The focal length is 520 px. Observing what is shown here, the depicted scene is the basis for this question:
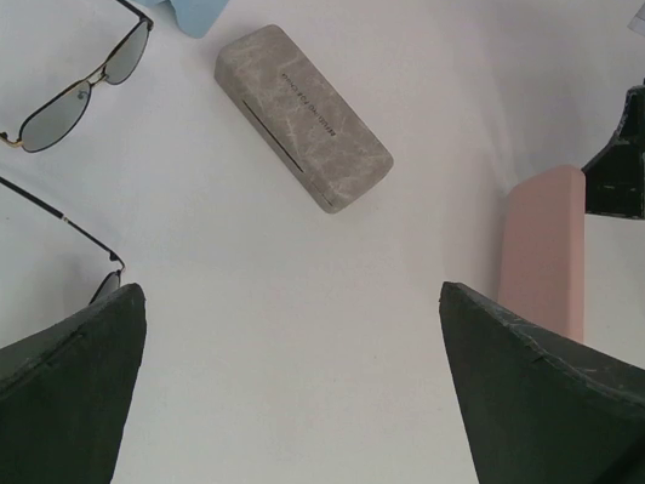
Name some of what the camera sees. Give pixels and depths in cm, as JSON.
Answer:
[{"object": "grey case", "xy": [303, 117], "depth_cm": 41.1}, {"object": "tabletop", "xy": [267, 305], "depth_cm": 38.6}]

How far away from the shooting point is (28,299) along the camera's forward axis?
0.334 meters

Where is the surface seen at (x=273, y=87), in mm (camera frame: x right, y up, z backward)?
(-40, 122, -412)

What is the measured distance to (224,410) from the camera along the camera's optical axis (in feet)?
1.151

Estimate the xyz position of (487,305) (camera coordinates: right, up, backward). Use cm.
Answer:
(3.8, -1.5, -12.3)

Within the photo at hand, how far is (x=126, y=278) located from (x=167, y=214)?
0.186 feet

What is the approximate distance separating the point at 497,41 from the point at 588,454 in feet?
1.869

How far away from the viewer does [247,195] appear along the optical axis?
0.410 m

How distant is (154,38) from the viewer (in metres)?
0.431

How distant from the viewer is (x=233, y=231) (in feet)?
1.299

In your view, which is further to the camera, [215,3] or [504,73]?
[504,73]

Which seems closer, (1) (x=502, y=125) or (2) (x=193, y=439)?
(2) (x=193, y=439)

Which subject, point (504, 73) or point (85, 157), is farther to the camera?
point (504, 73)

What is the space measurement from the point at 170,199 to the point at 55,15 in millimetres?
183

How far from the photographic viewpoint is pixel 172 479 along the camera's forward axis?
1.072ft

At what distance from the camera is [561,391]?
0.274 ft

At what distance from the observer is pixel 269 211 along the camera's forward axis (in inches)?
16.20

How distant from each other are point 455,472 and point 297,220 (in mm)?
222
